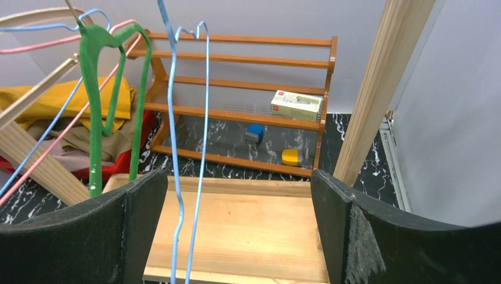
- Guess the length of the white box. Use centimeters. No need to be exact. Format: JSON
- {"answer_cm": 11}
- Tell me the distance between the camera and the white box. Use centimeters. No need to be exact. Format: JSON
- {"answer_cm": 59}
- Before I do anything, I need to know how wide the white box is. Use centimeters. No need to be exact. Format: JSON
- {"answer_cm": 6}
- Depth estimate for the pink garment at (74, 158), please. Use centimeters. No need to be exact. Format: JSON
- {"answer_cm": 66}
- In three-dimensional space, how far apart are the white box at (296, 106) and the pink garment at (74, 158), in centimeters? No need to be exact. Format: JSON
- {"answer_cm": 59}
